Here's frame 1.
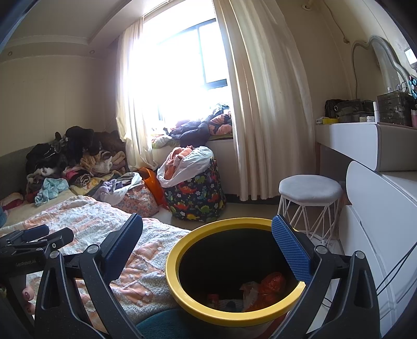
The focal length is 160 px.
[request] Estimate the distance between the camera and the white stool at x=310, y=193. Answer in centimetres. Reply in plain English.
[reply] Looks like 60.4 centimeters.
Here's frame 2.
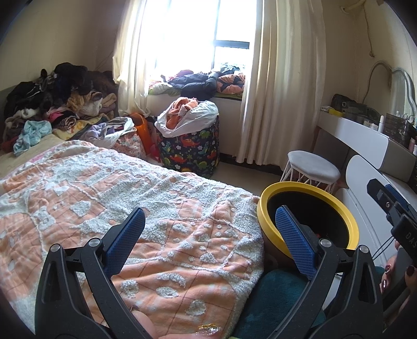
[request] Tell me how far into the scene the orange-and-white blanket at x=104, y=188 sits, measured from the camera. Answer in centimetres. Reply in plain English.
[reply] About 31.8 centimeters from the camera.
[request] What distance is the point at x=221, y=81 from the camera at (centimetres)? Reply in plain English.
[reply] 136.5 centimeters from the camera.
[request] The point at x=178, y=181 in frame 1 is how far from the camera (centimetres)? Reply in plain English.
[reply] Roughly 120.0 centimeters.
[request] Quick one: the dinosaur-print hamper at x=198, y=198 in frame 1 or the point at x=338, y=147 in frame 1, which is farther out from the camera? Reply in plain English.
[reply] The dinosaur-print hamper at x=198, y=198 in frame 1, I'd say.
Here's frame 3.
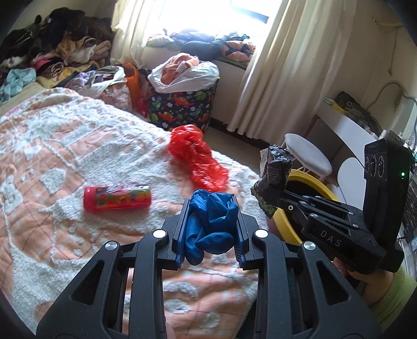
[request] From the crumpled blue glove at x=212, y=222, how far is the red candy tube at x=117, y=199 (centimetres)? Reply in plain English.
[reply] roughly 14.1 centimeters
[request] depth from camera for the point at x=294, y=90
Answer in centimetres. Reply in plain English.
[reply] Estimated at 104.4 centimeters.
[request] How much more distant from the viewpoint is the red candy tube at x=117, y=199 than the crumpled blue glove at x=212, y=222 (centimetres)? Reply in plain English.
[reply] 8.2 centimeters farther.
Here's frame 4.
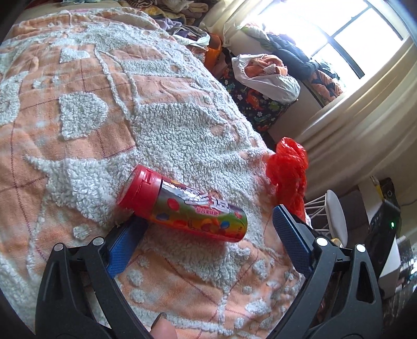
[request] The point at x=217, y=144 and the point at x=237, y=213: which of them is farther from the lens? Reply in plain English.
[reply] Probably the point at x=217, y=144.
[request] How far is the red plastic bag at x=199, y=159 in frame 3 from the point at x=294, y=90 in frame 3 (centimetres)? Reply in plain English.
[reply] I'd say 119.8 centimeters.
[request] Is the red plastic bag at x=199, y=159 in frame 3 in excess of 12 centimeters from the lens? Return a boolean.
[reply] True
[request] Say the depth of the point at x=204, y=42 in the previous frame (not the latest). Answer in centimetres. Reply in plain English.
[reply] Roughly 109.1 centimeters.
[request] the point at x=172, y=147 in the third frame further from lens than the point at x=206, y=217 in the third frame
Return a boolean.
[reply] True
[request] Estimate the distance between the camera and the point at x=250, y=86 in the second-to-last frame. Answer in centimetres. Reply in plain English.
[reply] I'd say 107.6 centimeters.
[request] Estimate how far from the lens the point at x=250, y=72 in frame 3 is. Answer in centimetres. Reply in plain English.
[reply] I'd estimate 103.5 centimeters.
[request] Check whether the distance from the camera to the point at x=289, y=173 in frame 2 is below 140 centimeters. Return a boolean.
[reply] True
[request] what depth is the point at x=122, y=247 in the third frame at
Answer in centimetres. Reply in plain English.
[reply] Around 6.8 centimeters.
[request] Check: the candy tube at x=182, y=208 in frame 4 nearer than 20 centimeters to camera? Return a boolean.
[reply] True
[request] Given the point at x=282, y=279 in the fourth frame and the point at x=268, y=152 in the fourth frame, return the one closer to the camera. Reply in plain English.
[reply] The point at x=282, y=279 in the fourth frame sits closer.
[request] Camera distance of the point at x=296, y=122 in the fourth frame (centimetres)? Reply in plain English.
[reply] Approximately 112.8 centimeters.
